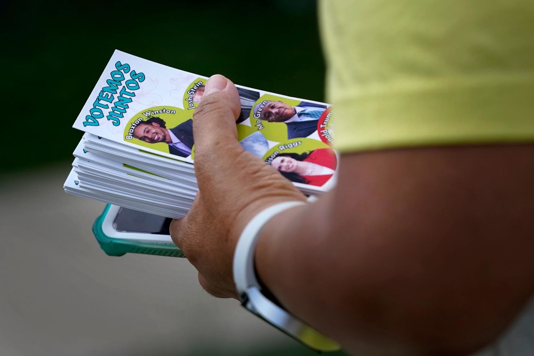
In this image, is the stack of flyer seen at (164, 140) narrower than 20 cm? Reply YES or NO. YES
So how far is the stack of flyer seen at (164, 140) from the smartwatch seen at (255, 291)? A rough figure will do. Roughly 16 cm
